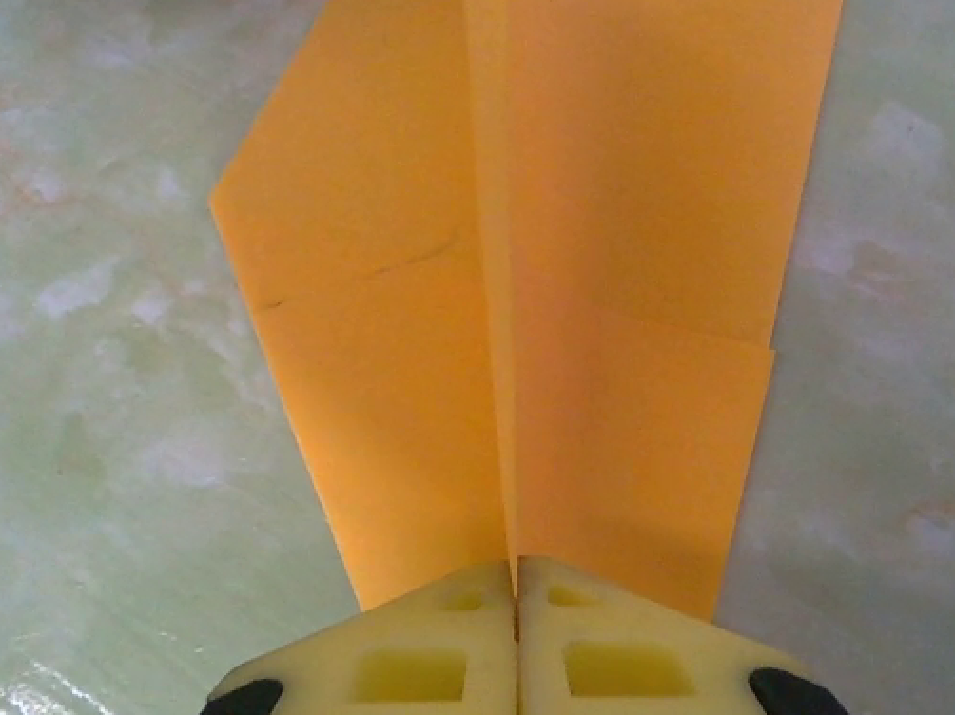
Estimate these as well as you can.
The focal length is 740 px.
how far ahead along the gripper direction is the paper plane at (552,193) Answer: 53 mm from the fingertips.
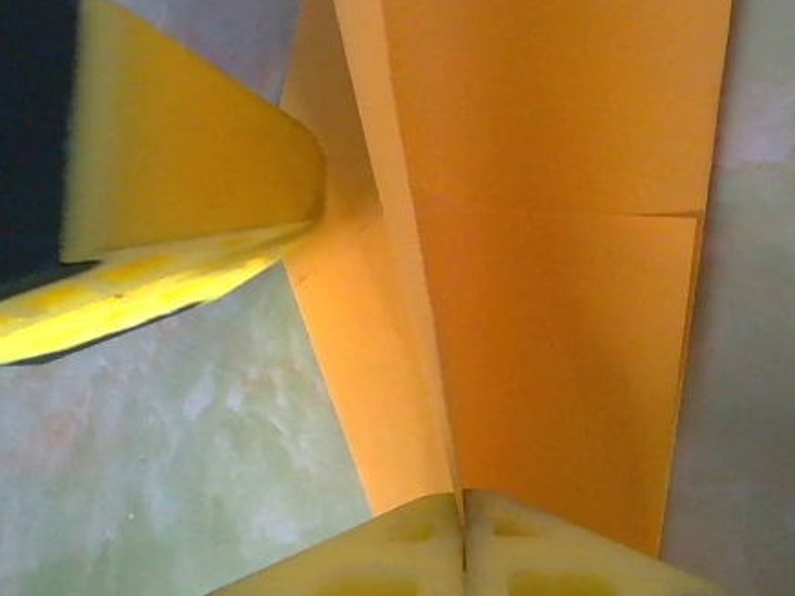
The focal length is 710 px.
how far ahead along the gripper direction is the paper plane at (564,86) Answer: 33 mm from the fingertips.
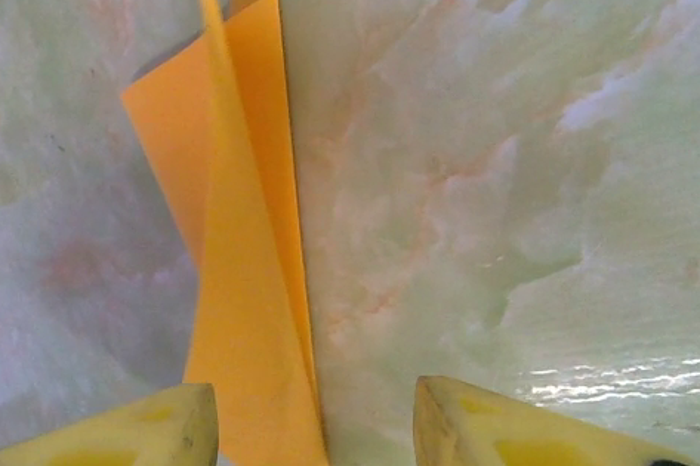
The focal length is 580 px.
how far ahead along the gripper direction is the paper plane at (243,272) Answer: 81 mm from the fingertips.
